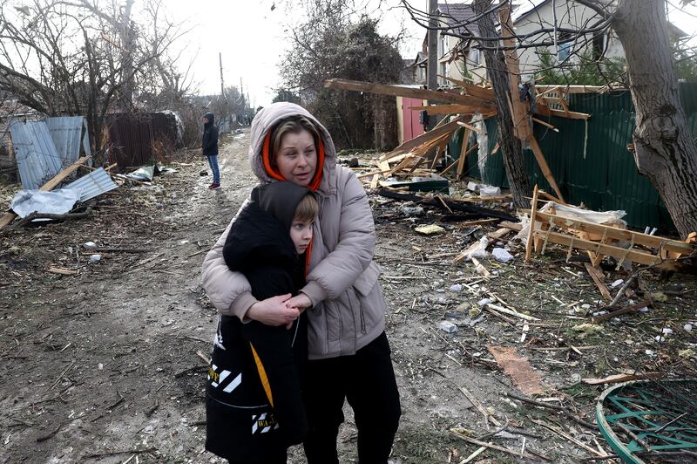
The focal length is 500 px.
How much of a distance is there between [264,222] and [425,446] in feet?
6.01

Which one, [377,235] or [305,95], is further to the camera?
[305,95]

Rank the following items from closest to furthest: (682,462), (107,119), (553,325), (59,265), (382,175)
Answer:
(682,462)
(553,325)
(59,265)
(382,175)
(107,119)

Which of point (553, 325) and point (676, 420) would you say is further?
point (553, 325)

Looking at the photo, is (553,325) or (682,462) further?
(553,325)

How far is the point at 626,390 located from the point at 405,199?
6.04m

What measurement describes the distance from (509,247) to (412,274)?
157cm

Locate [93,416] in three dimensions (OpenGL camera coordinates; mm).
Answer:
(-1669, -1207, -3256)

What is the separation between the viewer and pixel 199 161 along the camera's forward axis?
61.5 feet

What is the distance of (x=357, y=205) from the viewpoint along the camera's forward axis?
205cm

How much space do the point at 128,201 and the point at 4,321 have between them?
19.9ft

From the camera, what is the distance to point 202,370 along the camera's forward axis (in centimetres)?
376

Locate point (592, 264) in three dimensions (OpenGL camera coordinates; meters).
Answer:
(2.75, -0.37, -5.60)

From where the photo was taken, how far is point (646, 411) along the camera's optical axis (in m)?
3.05

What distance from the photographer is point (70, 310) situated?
16.8ft

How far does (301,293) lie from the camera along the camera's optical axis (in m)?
1.85

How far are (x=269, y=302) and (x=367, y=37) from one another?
808 inches

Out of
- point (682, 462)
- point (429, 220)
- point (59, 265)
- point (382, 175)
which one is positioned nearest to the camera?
point (682, 462)

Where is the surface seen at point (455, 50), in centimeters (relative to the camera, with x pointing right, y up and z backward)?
(145, 247, -676)

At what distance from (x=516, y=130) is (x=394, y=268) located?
3.82 m

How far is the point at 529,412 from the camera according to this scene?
3.20 m

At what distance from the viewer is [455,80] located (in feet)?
28.7

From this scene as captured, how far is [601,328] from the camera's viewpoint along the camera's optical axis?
434 centimetres
